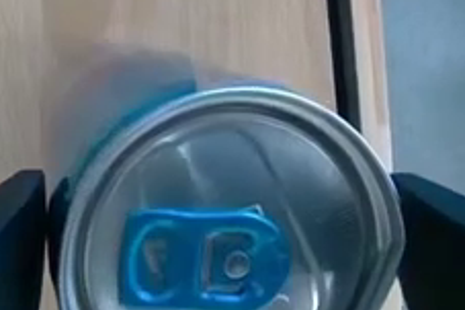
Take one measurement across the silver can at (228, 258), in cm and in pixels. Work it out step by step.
True size ≈ 5.1 cm
Opposite edges: (57, 216), (385, 298)
Size in the image = √((385 − 57)² + (298 − 216)²) = 338 px
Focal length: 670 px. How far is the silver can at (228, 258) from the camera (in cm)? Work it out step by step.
Distance = focal length × true size / size in the image = 670 × 5.1 / 338 = 10.1 cm
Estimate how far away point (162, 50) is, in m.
0.235
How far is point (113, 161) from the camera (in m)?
0.094
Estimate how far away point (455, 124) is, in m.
1.295
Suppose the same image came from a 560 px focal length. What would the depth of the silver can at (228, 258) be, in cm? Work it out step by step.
Distance = focal length × true size / size in the image = 560 × 5.1 / 338 = 8.4 cm
